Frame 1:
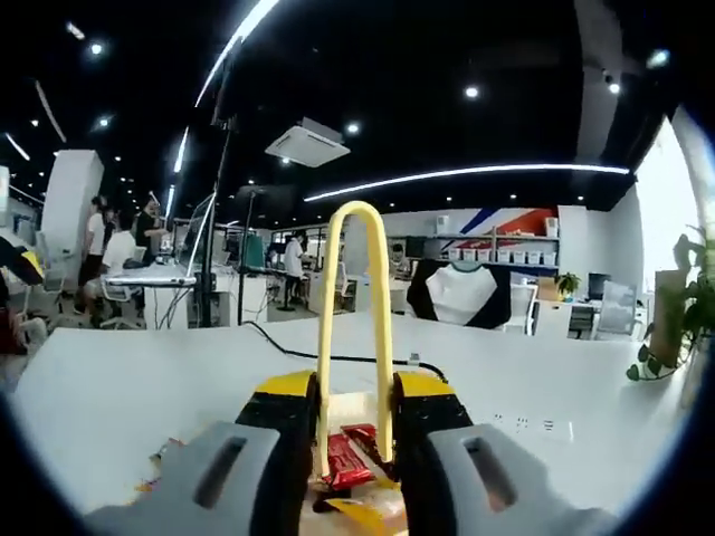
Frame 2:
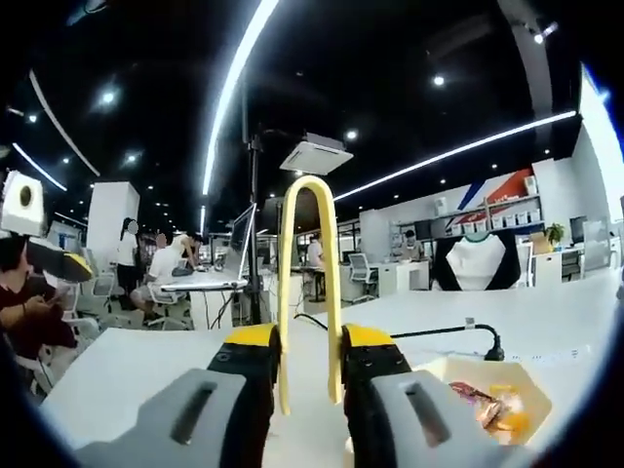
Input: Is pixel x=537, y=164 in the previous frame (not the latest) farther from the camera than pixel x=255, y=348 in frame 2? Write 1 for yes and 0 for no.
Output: 1
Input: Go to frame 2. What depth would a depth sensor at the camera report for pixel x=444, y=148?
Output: 306.8 cm
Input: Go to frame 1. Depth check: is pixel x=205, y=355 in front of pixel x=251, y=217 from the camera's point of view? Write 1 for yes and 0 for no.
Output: 1
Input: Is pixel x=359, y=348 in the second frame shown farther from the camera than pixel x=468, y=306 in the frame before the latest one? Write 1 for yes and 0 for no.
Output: 0
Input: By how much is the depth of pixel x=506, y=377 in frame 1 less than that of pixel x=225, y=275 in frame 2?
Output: 35.3 cm
